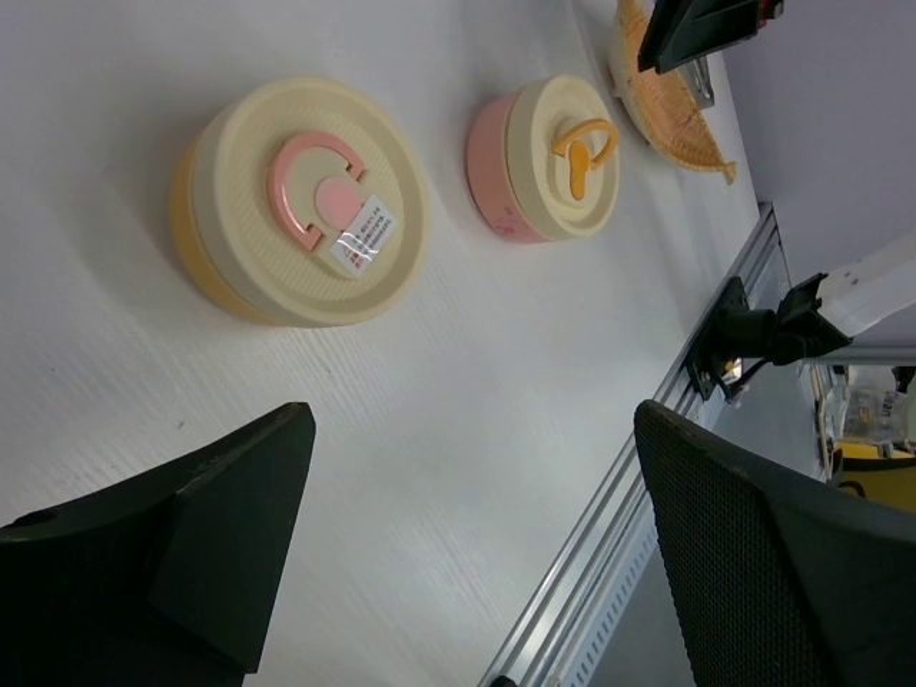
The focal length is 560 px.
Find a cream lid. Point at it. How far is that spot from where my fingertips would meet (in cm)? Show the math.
Where the fingertips would meet: at (468, 416), depth ≈ 14.9 cm
Cream lid: at (561, 129), depth ≈ 39.7 cm
Forward = object depth - fingertip depth = 39.7 - 14.9 = 24.8 cm
Right of the fingertips ≈ 6.8 cm
Down from the fingertips ≈ -17.2 cm
Distance = √(forward² + right² + down²) = √(24.8² + 6.8² + (-17.2)²) = 30.9 cm
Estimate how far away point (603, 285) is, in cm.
54.8
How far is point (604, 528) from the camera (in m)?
0.546
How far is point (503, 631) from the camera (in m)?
0.442
